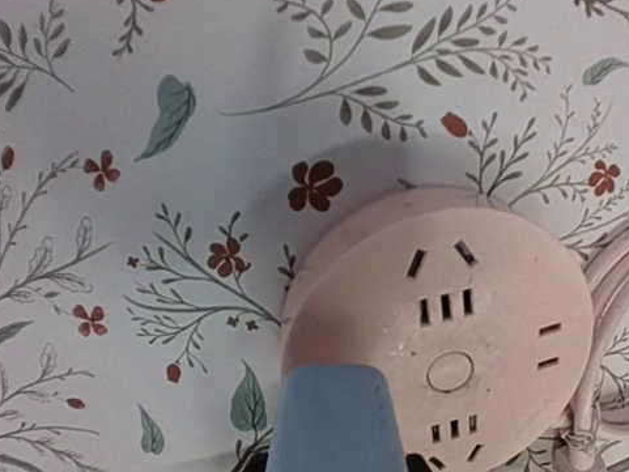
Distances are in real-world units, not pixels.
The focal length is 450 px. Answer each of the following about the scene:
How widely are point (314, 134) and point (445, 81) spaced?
0.044m

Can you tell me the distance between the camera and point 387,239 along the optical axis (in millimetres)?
111

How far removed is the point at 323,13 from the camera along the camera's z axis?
0.397ft

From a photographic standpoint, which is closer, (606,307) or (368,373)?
(368,373)

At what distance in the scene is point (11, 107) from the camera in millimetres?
124

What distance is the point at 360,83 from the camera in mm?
127

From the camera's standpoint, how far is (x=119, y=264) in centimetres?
14.1

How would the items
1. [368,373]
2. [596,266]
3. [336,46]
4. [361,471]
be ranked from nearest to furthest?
[361,471], [368,373], [336,46], [596,266]

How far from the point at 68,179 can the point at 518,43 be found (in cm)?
15.3

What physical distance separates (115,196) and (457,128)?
110mm

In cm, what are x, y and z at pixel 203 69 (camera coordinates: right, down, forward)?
(-3.3, -5.0, 12.5)

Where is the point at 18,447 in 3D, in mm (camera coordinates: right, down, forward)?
(-142, 99, 164)

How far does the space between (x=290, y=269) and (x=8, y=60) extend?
0.400 ft

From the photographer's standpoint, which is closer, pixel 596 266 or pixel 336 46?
pixel 336 46

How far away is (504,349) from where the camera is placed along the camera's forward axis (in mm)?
121

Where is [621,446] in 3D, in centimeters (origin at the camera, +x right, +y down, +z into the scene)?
(16.1, 11.1, 17.7)

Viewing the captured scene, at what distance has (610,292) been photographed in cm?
14.0

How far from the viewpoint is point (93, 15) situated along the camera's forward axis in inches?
4.63

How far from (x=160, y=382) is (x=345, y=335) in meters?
0.080

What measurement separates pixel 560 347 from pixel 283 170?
0.338ft

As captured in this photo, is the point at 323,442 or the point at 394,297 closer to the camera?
the point at 323,442

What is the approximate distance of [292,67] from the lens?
0.411ft

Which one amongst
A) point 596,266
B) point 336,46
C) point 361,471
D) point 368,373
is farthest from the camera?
point 596,266
